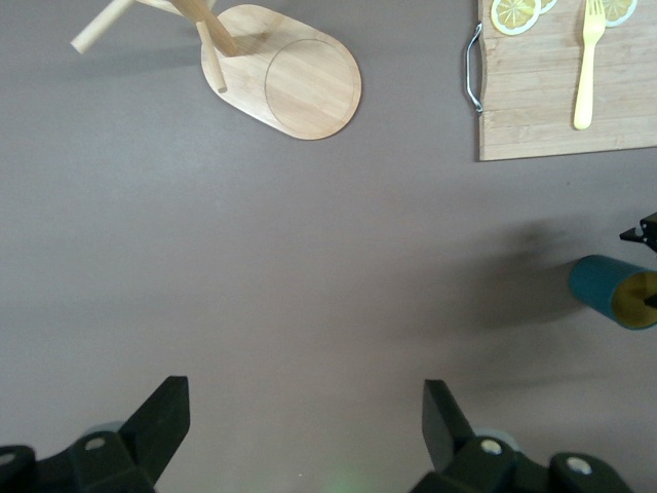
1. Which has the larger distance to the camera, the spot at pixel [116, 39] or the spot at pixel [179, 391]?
The spot at pixel [116, 39] is more distant.
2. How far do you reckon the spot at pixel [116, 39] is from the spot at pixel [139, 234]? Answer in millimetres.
approx 264 millimetres
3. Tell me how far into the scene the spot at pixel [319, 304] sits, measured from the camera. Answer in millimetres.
It's about 602 millimetres away.
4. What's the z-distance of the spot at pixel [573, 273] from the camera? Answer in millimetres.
590 millimetres from the camera.
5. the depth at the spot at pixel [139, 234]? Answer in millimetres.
581 millimetres or so.
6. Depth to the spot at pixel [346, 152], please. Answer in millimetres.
Depth: 556 millimetres.
